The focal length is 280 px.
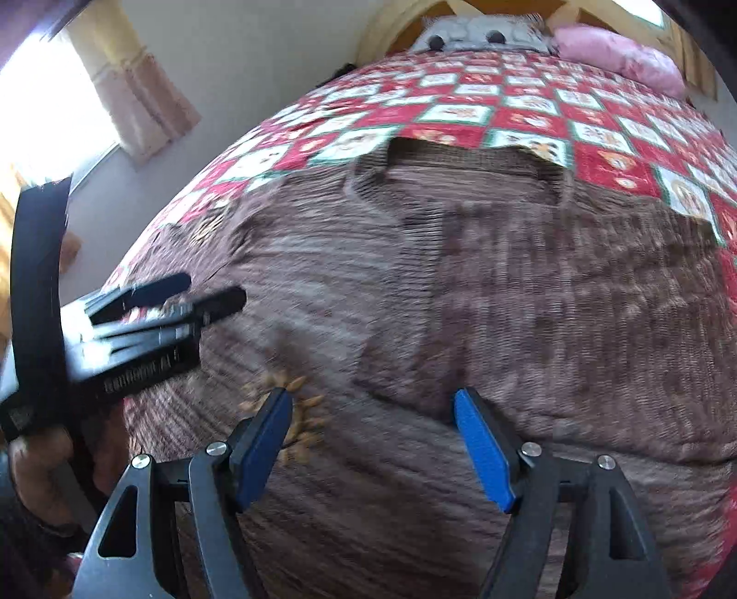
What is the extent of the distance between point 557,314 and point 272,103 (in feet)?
6.429

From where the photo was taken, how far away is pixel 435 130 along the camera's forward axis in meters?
0.253

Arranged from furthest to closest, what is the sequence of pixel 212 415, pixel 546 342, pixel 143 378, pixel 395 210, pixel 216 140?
1. pixel 216 140
2. pixel 395 210
3. pixel 212 415
4. pixel 546 342
5. pixel 143 378

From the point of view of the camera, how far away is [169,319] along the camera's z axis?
120 millimetres

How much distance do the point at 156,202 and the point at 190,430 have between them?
145.9cm

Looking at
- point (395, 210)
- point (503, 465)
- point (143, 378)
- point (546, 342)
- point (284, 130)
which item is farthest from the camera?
point (284, 130)

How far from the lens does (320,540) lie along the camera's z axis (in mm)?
95

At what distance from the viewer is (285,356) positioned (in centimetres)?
15.5

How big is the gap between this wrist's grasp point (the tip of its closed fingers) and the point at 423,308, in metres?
0.051

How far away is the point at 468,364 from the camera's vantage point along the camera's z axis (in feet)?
0.398

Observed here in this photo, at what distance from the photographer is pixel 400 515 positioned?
95 mm

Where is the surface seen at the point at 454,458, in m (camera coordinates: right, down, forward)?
(0.033, 0.057, 0.102)

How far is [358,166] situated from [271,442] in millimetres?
234

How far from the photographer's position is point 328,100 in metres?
0.545

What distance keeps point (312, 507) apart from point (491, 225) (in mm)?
184

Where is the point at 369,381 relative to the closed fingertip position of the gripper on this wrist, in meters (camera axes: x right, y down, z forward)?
(-0.002, -0.006, 0.003)

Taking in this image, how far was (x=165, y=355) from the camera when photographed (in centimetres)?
10.0

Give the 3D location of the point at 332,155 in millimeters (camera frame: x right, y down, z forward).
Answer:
(-44, -182, 278)

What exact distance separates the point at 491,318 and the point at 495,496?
86 millimetres

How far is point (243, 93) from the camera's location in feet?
3.769

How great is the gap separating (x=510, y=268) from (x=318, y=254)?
0.125 meters

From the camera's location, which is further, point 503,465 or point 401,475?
point 401,475

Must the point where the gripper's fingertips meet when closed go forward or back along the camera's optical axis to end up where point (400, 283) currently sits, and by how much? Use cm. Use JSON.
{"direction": "forward", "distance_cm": 2.8}

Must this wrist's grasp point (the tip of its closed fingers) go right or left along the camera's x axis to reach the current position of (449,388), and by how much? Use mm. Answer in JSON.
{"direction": "right", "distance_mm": 33}

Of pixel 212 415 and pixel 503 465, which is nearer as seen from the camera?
pixel 503 465

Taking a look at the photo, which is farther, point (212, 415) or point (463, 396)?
point (212, 415)

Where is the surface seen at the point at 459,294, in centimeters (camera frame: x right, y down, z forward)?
(4.5, -1.2, 14.2)
